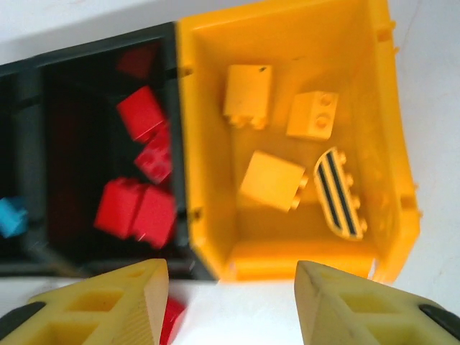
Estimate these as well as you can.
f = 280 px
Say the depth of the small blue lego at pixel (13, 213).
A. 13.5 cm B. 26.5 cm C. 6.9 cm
B. 26.5 cm

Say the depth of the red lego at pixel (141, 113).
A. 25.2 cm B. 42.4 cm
A. 25.2 cm

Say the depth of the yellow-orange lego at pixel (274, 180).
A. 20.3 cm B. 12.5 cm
A. 20.3 cm

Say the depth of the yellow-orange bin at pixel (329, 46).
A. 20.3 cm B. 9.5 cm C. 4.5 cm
A. 20.3 cm

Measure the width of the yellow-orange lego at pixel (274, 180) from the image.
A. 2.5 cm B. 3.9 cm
B. 3.9 cm

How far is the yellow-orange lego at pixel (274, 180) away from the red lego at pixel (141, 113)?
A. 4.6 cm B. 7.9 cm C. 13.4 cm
C. 13.4 cm

